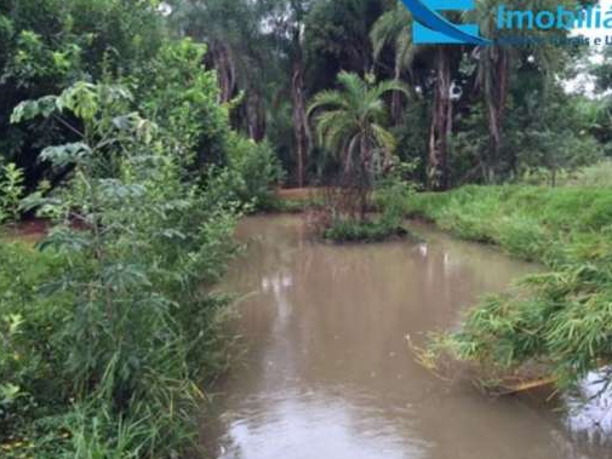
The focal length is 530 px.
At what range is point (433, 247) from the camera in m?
10.3

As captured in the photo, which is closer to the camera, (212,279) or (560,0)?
(212,279)

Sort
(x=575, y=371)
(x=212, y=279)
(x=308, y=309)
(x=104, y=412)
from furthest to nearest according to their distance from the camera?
(x=308, y=309)
(x=212, y=279)
(x=575, y=371)
(x=104, y=412)

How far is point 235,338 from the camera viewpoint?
4950 mm

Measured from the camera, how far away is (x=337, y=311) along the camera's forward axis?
21.2 feet

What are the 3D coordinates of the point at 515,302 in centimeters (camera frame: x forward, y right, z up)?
(402, 155, -53)

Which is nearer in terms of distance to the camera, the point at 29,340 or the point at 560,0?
the point at 29,340

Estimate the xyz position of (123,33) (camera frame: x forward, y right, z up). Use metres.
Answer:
(7.38, -2.62, 2.81)

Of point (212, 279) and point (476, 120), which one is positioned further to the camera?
point (476, 120)

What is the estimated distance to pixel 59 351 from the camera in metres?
3.20

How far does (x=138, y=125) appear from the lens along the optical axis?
2599 mm

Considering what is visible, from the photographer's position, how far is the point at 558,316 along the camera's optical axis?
3555 millimetres

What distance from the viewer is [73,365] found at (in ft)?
9.58

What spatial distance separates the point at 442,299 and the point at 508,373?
9.02 feet

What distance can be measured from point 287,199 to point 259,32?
20.3 ft

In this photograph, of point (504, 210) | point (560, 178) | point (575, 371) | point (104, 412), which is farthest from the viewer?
point (560, 178)

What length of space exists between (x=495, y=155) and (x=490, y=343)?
12.3 meters

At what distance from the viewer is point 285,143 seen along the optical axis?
2147 centimetres

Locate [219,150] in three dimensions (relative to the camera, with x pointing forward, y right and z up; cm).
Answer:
(843, -139, 127)

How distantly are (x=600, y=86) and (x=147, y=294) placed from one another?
21405 millimetres

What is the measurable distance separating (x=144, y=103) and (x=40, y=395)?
13.4ft

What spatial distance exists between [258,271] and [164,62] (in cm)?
358

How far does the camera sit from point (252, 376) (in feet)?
15.0
